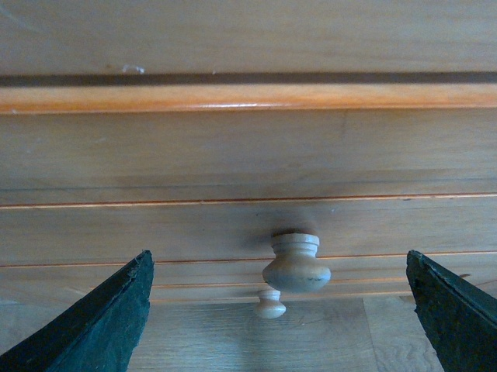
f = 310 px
How much distance separates the camera from the round knob at (x=296, y=271)?
Options: 9 in | 4 in
=> 4 in
